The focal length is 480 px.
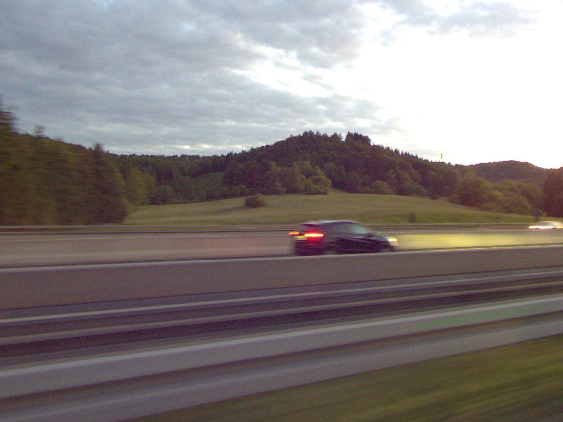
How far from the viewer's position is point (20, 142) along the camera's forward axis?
71.3m

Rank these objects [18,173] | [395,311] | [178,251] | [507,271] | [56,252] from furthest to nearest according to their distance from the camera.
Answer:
[18,173]
[178,251]
[56,252]
[395,311]
[507,271]

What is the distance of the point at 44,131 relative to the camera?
255 feet

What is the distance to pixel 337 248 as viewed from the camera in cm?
1742

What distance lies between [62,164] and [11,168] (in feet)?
39.5

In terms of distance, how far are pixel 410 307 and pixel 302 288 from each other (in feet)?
15.3

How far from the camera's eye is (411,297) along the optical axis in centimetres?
723

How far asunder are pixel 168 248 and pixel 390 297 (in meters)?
13.0

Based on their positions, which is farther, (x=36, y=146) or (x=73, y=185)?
(x=73, y=185)

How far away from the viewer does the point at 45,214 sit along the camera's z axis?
243 ft

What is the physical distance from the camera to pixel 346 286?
3.42m

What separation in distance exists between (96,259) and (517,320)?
51.5 ft

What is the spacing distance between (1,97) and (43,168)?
12.0m

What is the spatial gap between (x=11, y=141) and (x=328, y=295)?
74.6 meters

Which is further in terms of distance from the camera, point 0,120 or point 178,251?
point 0,120

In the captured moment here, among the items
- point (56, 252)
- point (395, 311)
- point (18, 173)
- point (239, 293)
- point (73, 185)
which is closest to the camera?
point (239, 293)

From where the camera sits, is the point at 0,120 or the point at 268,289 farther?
the point at 0,120

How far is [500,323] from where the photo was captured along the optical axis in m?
3.89

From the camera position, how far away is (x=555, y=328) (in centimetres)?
417

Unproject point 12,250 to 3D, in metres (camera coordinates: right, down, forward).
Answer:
(-8.82, 1.25, 16.07)

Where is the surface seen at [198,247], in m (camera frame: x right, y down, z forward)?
(-3.26, 1.40, 19.18)

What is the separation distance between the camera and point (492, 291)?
7.89 m

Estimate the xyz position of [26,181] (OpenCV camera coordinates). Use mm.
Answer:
(-35815, -4002, 68897)
